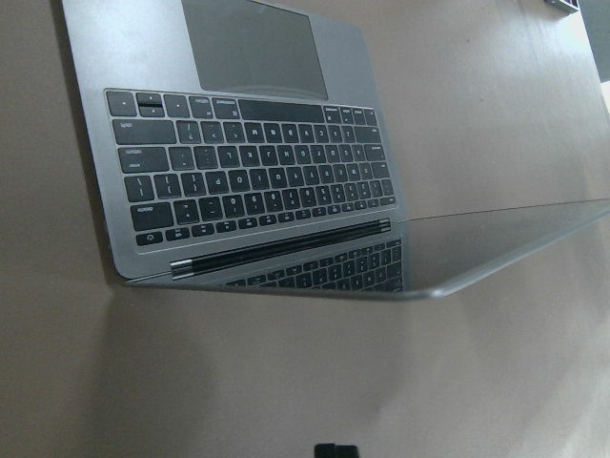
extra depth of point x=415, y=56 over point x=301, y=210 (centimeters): 19.3
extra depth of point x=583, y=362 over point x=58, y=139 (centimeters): 48.6
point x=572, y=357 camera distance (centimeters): 71.7
